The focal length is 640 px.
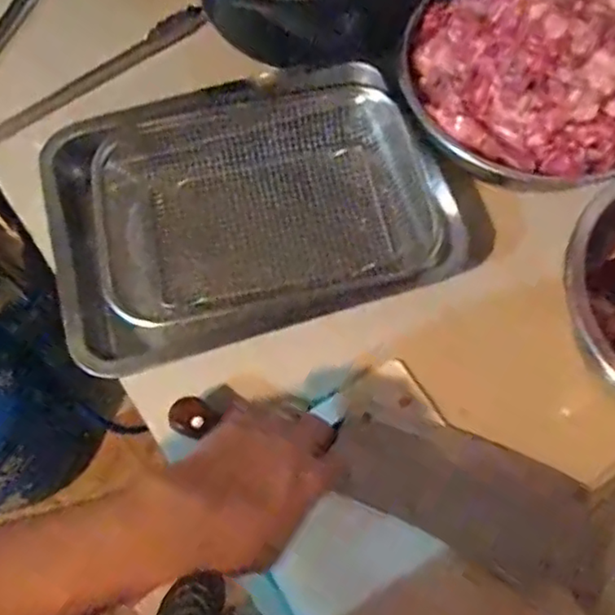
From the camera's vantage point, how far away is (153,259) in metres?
0.63

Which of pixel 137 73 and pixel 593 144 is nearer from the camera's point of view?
pixel 593 144

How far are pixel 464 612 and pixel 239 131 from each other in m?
0.48

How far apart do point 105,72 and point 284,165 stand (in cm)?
22.9

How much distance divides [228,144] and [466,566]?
44.8 centimetres

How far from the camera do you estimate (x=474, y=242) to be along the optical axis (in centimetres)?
59.9

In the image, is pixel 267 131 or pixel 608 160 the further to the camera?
pixel 267 131

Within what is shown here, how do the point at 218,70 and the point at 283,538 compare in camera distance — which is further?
the point at 218,70

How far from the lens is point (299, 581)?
1.732ft

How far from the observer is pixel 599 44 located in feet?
1.69

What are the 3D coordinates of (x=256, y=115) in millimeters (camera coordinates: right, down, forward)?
(-53, -197, 658)

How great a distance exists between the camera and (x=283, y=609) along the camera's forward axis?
50.3 centimetres

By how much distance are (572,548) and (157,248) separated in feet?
1.47

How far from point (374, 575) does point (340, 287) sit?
23.8cm

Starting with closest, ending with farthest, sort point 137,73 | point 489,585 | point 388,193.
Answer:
1. point 489,585
2. point 388,193
3. point 137,73

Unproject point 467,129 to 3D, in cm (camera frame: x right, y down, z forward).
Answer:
(13.5, -15.0, 54.1)

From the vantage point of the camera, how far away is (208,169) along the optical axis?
64.8 centimetres

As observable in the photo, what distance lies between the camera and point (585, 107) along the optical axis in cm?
51.7

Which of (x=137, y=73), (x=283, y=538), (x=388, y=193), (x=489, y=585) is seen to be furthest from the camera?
(x=137, y=73)

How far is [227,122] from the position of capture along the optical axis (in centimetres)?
65.2

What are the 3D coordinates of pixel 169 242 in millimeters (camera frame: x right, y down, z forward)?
(-135, -64, 632)

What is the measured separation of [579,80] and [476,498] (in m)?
0.35

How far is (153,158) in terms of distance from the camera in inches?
24.78
